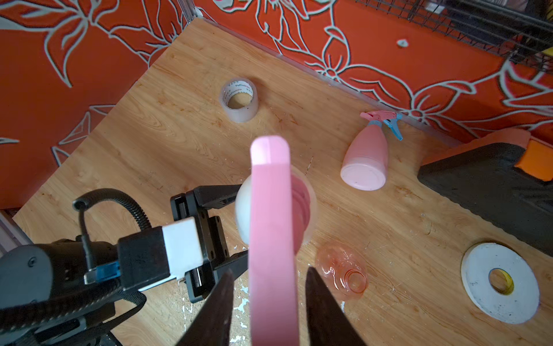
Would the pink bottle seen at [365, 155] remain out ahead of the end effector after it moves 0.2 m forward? yes
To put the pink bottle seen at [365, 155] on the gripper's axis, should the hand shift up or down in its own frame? down
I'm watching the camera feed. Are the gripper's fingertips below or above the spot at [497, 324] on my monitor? above
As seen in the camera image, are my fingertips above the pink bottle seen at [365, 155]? no
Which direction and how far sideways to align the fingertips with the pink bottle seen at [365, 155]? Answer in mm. right 174
